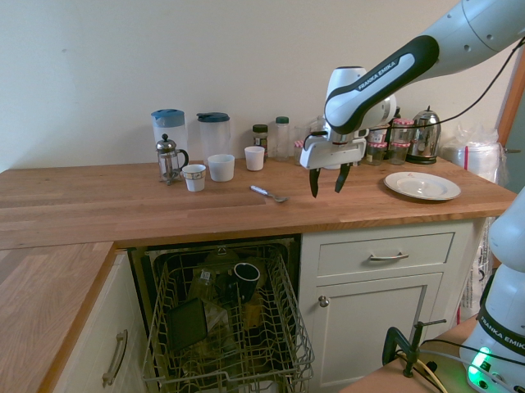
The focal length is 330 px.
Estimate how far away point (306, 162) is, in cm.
85.0
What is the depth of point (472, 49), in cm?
54.0
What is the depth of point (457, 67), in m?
0.57
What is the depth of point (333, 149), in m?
0.87
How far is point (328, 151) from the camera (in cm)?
86.8
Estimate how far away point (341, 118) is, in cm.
69.0
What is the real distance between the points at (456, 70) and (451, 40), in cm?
6.1
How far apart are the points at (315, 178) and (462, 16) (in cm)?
47.5
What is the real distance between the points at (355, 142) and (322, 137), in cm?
9.8
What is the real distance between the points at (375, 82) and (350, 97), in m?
0.06
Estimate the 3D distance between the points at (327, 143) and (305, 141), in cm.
6.2
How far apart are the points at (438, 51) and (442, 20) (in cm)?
5.7
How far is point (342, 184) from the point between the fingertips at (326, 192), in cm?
5.1
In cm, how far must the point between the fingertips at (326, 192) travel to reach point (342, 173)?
7.0
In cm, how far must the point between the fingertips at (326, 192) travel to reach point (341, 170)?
7.6
